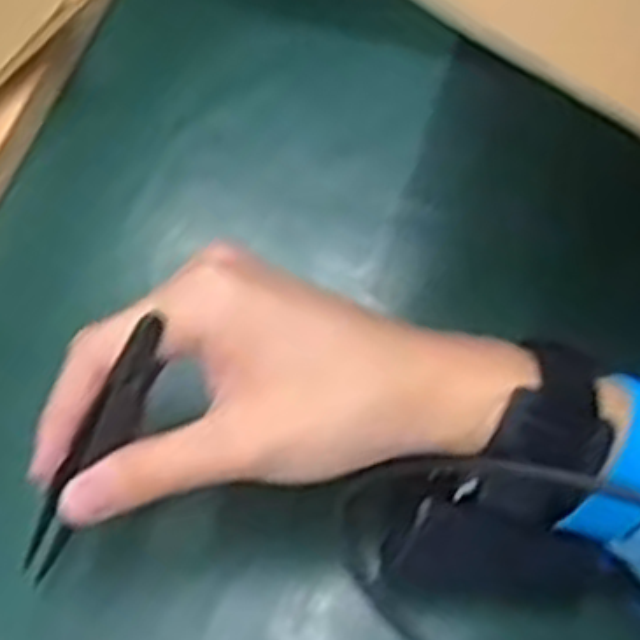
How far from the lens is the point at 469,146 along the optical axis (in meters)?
0.532

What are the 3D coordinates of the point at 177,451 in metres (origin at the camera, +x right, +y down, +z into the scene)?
(-0.045, 0.042, 0.376)

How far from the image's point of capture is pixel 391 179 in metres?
0.537

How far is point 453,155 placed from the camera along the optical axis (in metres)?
0.533

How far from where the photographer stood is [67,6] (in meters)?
0.514

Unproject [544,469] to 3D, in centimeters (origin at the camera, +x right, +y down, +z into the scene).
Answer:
(7.0, 4.7, 38.0)

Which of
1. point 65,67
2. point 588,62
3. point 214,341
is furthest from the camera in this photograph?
point 588,62

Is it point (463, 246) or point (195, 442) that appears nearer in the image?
point (195, 442)

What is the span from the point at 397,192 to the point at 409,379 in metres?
0.176

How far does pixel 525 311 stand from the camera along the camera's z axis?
0.538 metres

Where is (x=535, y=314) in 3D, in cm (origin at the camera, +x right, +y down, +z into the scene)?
(9.6, -0.3, 53.8)

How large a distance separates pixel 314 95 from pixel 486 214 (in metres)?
0.096

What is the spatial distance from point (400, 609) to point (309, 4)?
0.272 meters

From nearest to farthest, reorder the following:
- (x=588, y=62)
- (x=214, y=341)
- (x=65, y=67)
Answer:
(x=214, y=341) < (x=65, y=67) < (x=588, y=62)

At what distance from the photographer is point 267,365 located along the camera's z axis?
14.58 inches

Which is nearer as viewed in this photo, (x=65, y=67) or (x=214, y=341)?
(x=214, y=341)

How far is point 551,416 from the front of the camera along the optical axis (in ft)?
1.265

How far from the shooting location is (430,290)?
539 mm

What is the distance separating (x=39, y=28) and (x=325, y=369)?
0.235 meters

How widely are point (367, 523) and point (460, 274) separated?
142 millimetres

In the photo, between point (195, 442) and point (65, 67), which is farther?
point (65, 67)

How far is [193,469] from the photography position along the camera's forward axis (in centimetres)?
37.5

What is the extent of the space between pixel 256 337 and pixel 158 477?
0.055 metres
